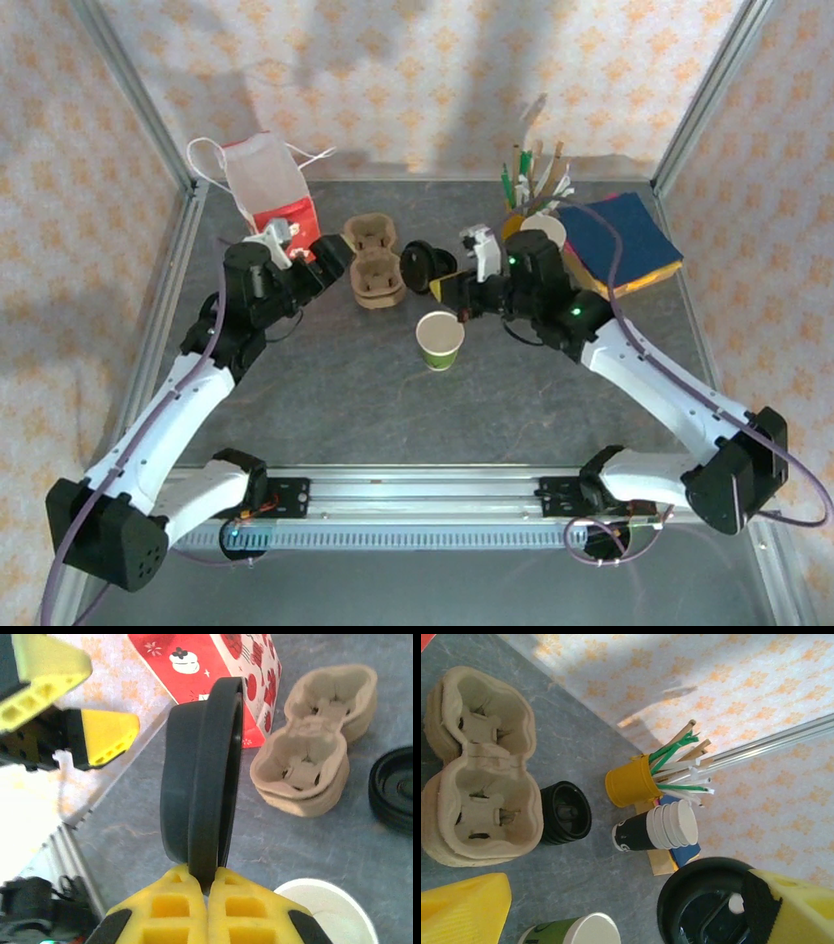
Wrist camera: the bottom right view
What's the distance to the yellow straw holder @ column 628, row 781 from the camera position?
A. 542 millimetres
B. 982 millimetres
A.
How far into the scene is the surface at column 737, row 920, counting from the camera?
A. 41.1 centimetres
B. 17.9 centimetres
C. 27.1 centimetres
B.
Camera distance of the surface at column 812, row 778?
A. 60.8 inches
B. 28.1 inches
B.
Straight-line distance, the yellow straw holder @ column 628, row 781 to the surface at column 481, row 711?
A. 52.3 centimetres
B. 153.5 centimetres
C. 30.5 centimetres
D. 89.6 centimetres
C.
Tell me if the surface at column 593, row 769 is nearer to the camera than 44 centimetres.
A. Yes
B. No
B.
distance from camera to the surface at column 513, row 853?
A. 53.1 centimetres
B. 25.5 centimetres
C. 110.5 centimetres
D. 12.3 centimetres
B.
